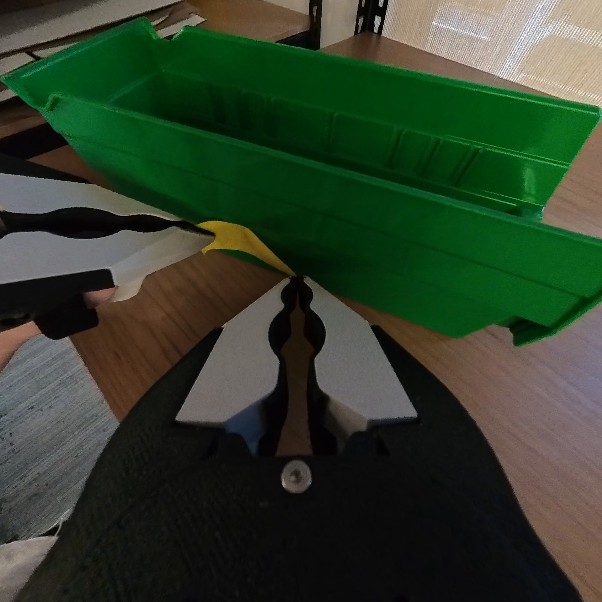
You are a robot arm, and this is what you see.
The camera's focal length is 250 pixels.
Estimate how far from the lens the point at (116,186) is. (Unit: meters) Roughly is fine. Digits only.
0.17
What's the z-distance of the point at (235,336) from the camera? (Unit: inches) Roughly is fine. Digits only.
4
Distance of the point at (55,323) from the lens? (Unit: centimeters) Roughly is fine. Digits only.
13
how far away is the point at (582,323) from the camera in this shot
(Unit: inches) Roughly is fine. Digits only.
7
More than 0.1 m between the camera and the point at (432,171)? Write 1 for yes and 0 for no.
1
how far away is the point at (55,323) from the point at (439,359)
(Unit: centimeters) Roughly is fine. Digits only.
22
